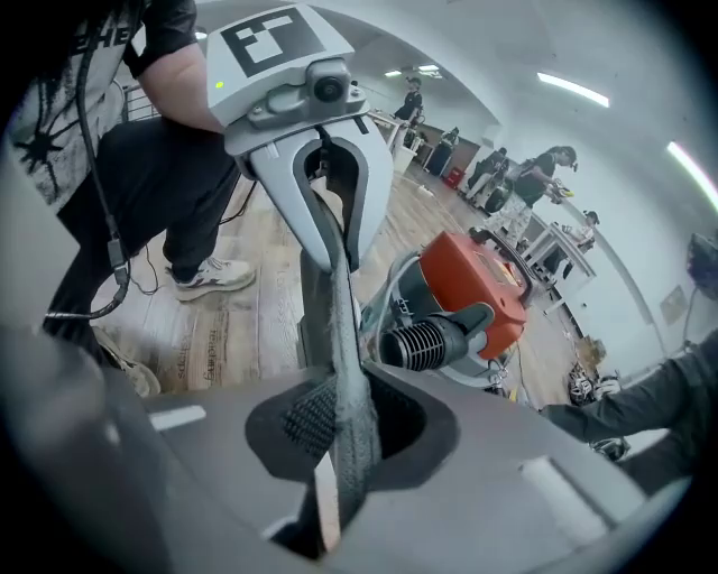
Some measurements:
(1) between the point at (268, 280) and the point at (396, 306) which is further from camera
Solution: The point at (268, 280).
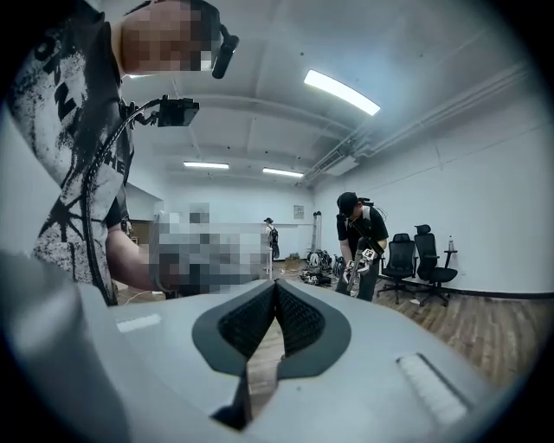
(2) between the point at (313, 215) and the point at (210, 128) which is further from camera
Solution: The point at (313, 215).
